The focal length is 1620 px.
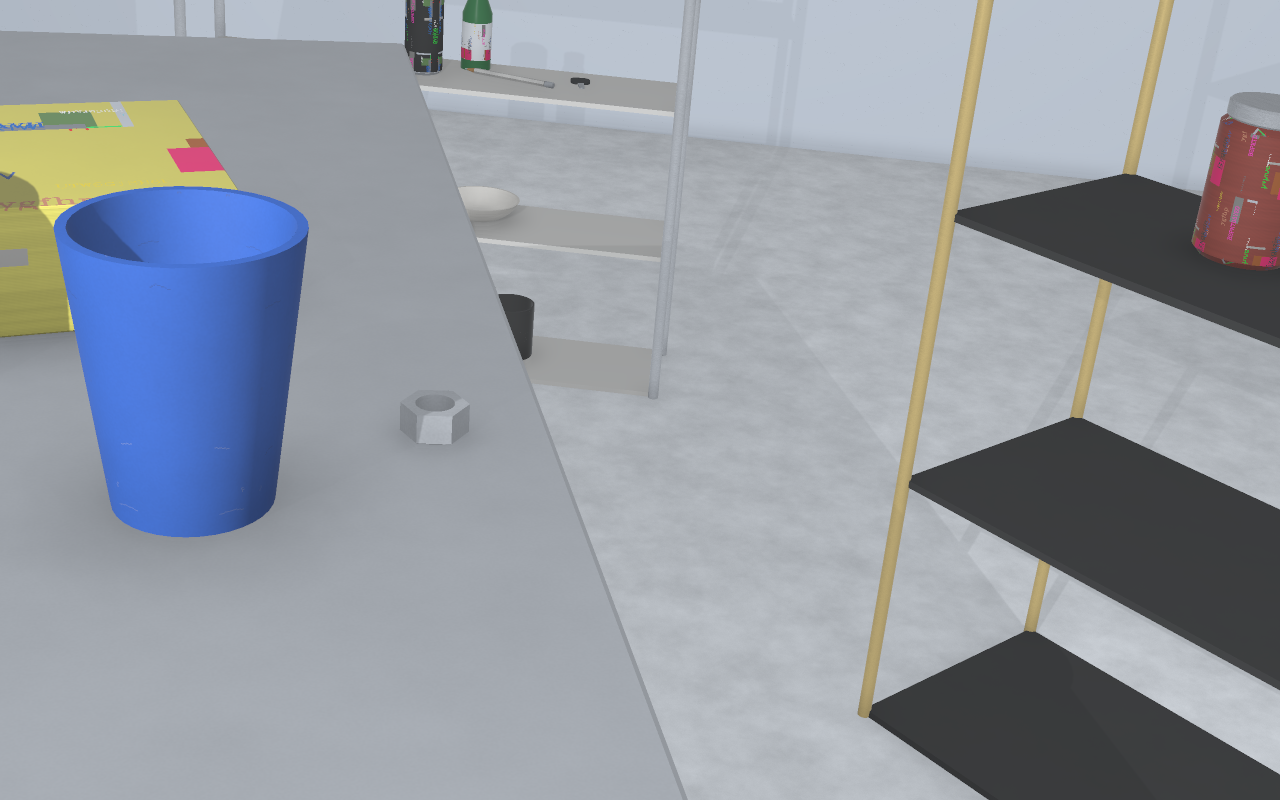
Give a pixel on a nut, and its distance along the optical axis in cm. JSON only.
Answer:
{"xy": [434, 417], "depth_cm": 51.2}

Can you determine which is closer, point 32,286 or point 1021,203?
point 32,286

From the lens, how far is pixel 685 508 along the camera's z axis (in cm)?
207.9

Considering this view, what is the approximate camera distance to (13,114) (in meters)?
0.638

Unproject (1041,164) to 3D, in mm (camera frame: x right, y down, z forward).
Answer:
(897, -526, 3620)

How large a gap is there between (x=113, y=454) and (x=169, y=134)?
8.84 inches

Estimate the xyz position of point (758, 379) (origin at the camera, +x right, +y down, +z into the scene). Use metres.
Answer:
(0.181, -0.031, 2.469)

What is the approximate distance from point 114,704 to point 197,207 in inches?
6.02

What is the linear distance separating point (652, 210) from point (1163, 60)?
121.3 centimetres

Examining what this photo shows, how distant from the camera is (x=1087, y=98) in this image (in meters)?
3.550

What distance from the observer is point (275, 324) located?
1.427ft

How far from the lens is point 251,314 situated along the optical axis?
42.5 centimetres

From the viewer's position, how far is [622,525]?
2.025 meters

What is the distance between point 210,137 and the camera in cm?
79.5

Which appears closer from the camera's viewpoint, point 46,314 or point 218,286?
point 218,286

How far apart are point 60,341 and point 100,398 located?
14.1cm

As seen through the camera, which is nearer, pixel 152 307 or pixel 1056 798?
pixel 152 307

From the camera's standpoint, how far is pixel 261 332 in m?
0.431
